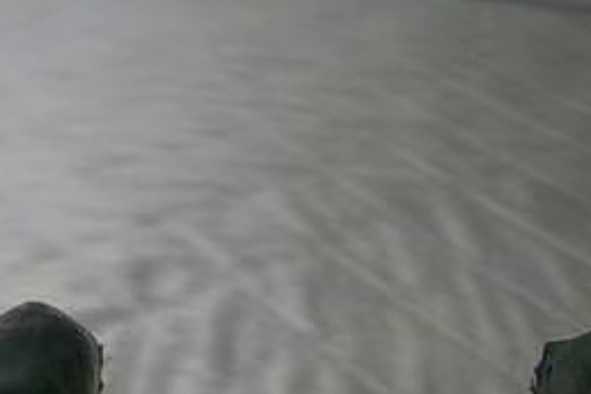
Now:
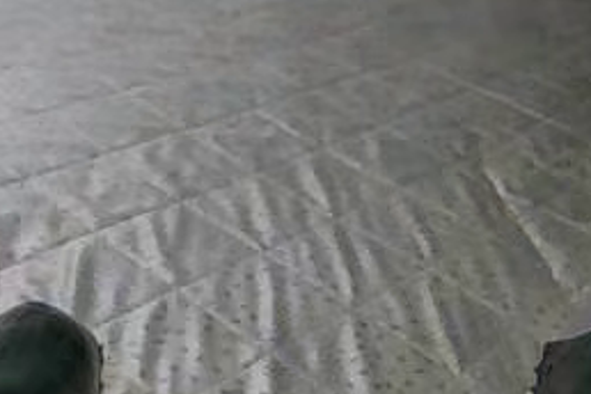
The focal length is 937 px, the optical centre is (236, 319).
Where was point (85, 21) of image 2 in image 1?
[222, 53]
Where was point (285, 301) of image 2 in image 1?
[431, 359]
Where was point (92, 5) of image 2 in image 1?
[229, 36]
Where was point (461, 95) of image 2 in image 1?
out of view
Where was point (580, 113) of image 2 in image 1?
out of view
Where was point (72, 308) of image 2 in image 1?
[211, 358]
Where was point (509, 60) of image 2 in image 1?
out of view
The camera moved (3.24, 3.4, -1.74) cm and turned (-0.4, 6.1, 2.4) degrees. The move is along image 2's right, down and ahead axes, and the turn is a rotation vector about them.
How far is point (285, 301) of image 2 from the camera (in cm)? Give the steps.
Match in image 1: (431, 359)
Lens distortion: small
Corrected for the turn = (431, 359) rotated by (0.4, -6.1, -2.4) degrees = (330, 346)
Disparity in x = 330 - 285 = 45 px
Pixels from centre = 330 - 236 = 94 px
Depth = (focal length * move right - pixels from centre * move ahead) / disparity = (937 * 3.24 - 94 * (-1.74)) / 45 = (3035.88 - (-163.56)) / 45 = 3199.44 / 45 = 71.1 cm
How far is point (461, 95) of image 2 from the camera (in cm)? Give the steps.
Match in image 1: out of view, so can't triangulate
Depth: about 104.5 cm
